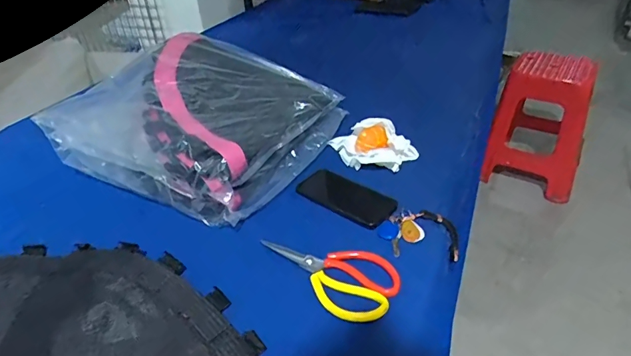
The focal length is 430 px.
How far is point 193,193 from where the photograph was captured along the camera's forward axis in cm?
67.7

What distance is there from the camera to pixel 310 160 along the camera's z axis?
31.04 inches

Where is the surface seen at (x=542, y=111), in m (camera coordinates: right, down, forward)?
(1.155, -0.341, 2.173)

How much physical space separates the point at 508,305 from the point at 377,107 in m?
0.768

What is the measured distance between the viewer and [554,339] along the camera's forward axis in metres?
1.241

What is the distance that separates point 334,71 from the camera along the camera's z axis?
4.831 ft

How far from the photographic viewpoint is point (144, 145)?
729mm

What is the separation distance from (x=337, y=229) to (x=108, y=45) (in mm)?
2001

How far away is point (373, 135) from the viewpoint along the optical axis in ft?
2.626

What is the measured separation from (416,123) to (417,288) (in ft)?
2.990

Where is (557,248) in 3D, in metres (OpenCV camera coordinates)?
(0.912, 0.265, 1.607)

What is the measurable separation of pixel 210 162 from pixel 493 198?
1.635 metres

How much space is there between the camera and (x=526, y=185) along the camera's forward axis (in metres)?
1.845

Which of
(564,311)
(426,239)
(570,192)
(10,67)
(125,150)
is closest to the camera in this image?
(426,239)

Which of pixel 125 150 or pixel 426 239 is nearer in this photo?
pixel 426 239

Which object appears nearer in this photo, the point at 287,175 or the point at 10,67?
the point at 287,175

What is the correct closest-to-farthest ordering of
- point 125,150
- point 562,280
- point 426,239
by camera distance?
1. point 426,239
2. point 125,150
3. point 562,280

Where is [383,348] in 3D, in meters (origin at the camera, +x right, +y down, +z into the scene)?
(0.082, 0.207, 0.519)

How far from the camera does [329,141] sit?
0.850m

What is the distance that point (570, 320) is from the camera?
4.279 feet

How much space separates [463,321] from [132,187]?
101.8 centimetres

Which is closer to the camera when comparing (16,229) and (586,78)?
(16,229)

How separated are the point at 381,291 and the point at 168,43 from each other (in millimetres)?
657
